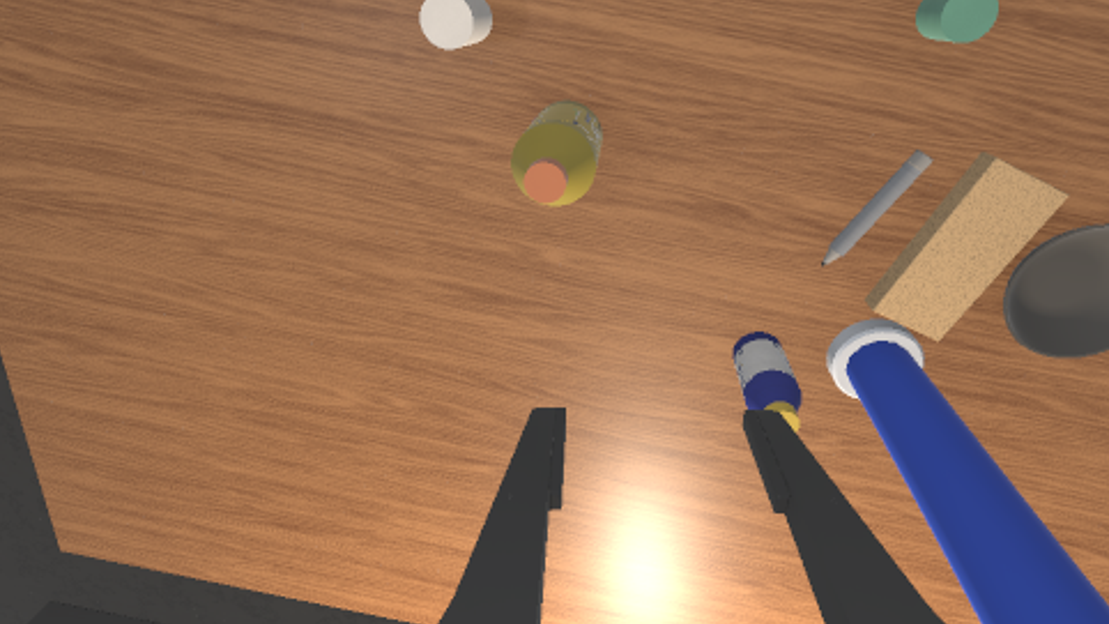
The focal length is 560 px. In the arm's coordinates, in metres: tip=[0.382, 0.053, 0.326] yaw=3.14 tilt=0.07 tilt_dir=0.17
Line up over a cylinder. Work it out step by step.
Cylinder: pixel (456, 19)
Spot straight below the gripper: (637, 92)
Gap right in the picture: about -0.142 m
Gap up in the picture: about 0.064 m
Picture right, in the arm's axes = (cos(yaw), sin(yaw)) = (cos(3.14), sin(3.14)) = (-1.000, 0.002)
Picture up, in the arm's axes = (-sin(yaw), cos(yaw)) = (-0.002, -1.000)
Move = gap right * picture right + gap up * picture up = -0.142 * (-1.000, 0.002) + 0.064 * (-0.002, -1.000) = (0.142, -0.064) m
Goal = tip + move = (0.382, 0.053) + (0.142, -0.064) = (0.524, -0.011) m
Length of the move = sqrt(0.142^2 + (-0.064)^2) = 0.156 m
Lined up before the move (within 0.02 m)? 0.156 >= 0.02, so no
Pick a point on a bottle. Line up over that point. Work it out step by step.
Bottle: pixel (557, 153)
Spot straight below the gripper: (637, 92)
Gap right in the picture: about -0.058 m
Gap up in the picture: about -0.024 m
Picture right, in the arm's axes = (cos(yaw), sin(yaw)) = (cos(3.14), sin(3.14)) = (-1.000, 0.002)
Picture up, in the arm's axes = (-sin(yaw), cos(yaw)) = (-0.002, -1.000)
Move = gap right * picture right + gap up * picture up = -0.058 * (-1.000, 0.002) + (-0.024) * (-0.002, -1.000) = (0.058, 0.024) m
Goal = tip + move = (0.382, 0.053) + (0.058, 0.024) = (0.440, 0.077) m
Length of the move = sqrt(0.058^2 + 0.024^2) = 0.063 m
Lined up before the move (within 0.02 m)? 0.063 >= 0.02, so no
